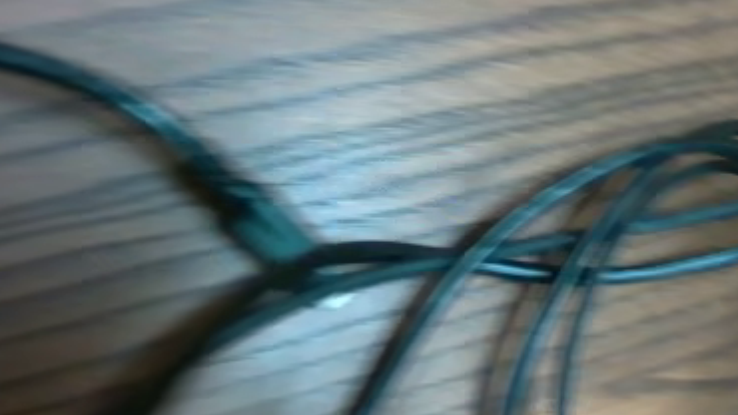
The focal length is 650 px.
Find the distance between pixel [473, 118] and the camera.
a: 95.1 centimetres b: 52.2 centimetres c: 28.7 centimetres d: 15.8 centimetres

d

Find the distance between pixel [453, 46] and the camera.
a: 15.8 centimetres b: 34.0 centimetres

a

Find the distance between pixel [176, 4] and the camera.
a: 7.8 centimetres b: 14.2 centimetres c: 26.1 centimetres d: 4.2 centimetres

b

